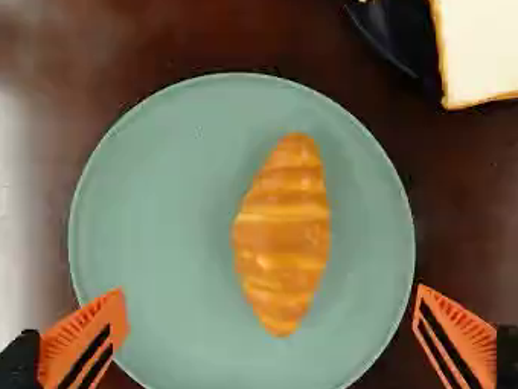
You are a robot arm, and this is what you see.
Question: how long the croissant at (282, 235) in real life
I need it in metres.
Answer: Looks like 0.14 metres.

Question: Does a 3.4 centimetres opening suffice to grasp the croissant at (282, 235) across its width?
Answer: Nope

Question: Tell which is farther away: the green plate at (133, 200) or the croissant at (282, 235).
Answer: Looks like the green plate.

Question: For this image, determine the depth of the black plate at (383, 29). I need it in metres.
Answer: 0.25 metres.

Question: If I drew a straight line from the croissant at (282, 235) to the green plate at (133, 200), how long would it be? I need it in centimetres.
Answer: Looks like 13 centimetres.

